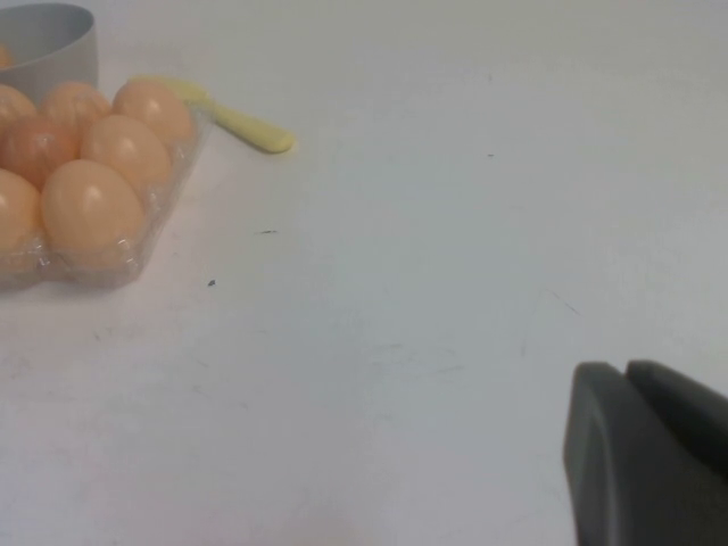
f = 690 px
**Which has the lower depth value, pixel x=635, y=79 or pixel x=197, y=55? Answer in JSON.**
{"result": "pixel x=635, y=79"}

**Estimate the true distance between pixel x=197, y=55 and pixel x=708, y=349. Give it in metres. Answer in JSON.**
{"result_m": 0.424}

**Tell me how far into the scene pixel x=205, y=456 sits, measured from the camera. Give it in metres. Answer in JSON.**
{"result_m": 0.264}

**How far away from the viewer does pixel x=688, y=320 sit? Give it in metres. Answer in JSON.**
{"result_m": 0.284}

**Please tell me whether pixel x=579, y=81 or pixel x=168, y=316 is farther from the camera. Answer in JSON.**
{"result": "pixel x=579, y=81"}

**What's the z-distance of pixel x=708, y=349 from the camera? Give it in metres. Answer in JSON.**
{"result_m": 0.270}

